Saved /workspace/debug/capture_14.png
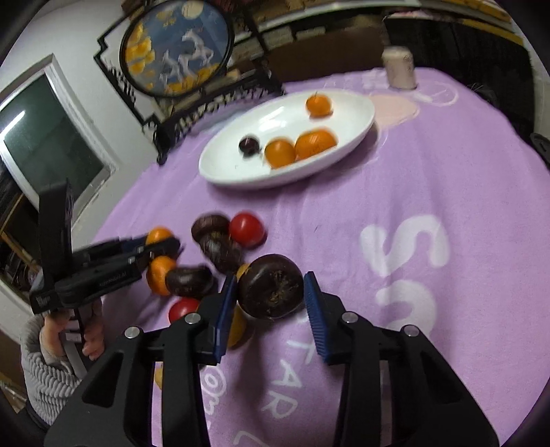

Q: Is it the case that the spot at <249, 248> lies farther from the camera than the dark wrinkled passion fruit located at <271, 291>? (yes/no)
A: Yes.
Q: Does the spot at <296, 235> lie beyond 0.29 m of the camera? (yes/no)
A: No.
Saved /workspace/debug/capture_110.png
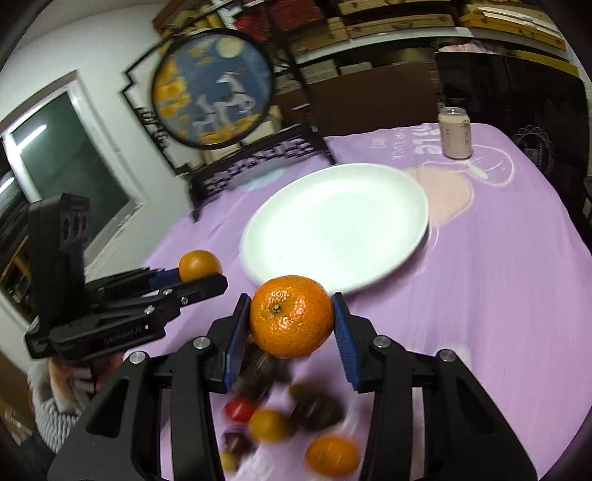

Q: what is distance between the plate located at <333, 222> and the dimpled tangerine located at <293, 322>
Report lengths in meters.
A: Around 0.241 m.
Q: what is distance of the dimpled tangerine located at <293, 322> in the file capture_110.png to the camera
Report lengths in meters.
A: Around 0.094 m.
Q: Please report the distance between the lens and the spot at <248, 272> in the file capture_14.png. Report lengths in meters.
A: Around 0.121 m.
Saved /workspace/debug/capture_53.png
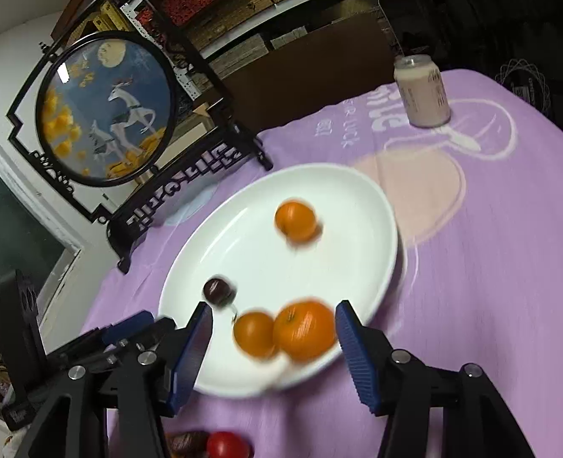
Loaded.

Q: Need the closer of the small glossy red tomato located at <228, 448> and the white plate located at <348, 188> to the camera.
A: The small glossy red tomato.
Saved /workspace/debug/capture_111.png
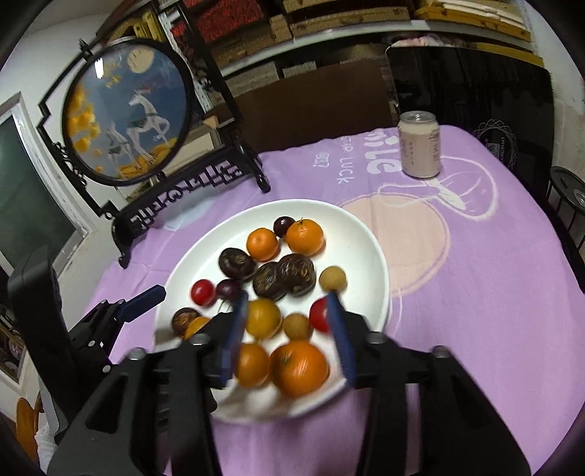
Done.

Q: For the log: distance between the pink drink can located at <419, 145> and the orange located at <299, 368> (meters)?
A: Around 0.297 m.
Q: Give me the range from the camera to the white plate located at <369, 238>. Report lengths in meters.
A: Around 0.204 m.
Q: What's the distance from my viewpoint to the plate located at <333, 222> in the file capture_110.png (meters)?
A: Around 0.320 m.
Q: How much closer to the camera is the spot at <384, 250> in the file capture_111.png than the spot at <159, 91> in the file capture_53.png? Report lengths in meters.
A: 0.150 m.
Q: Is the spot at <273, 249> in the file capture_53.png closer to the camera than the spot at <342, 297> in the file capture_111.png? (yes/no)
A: No.
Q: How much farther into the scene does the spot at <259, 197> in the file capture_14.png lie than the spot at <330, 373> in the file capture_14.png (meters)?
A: Around 0.132 m.
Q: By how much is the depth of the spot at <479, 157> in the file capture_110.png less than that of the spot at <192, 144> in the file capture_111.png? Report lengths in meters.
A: 0.767 m.
